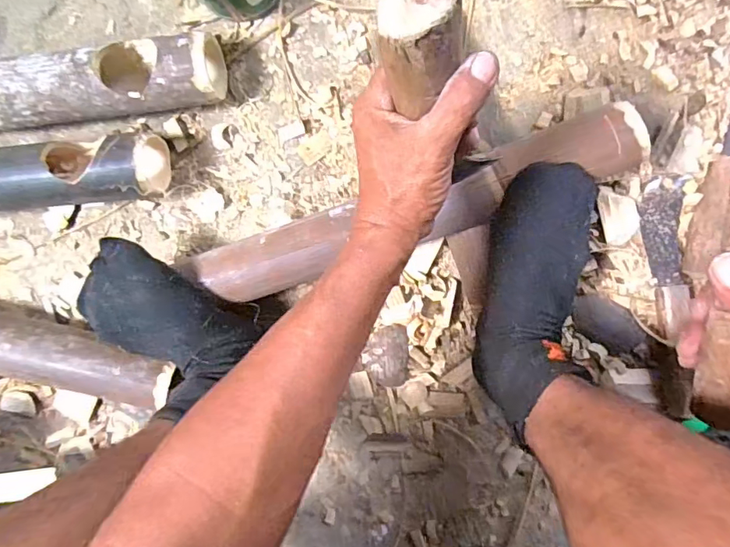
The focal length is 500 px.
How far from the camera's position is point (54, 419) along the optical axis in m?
0.613

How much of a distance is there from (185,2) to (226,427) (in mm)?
467

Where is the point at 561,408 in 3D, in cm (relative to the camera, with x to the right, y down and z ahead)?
(13.1, 8.8, 34.3)

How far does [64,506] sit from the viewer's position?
33.7 cm

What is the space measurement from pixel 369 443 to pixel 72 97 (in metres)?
0.475

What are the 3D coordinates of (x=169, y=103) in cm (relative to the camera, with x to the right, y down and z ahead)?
(-19.5, -17.3, 49.3)

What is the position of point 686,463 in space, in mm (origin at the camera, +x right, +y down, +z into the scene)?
(153, 89, 247)

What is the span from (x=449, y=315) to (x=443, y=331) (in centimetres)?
1.9

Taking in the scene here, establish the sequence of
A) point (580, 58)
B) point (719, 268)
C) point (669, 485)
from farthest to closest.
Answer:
point (580, 58)
point (719, 268)
point (669, 485)

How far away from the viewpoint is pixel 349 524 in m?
0.592

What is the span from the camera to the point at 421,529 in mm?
584

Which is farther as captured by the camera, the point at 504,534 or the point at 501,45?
the point at 504,534

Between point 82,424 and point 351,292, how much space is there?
459mm

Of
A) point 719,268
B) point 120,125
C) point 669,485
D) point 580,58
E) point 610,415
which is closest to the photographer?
point 669,485

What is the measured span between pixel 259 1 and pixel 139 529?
456mm

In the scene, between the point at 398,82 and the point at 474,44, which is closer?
the point at 398,82

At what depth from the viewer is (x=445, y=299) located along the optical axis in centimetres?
53.7

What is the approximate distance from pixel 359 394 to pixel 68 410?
1.101 ft

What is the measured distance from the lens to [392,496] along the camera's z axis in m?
0.586

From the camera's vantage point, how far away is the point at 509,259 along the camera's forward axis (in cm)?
44.7

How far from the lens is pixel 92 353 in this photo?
535 mm

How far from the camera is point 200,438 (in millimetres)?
276

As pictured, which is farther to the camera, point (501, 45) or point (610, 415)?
point (501, 45)
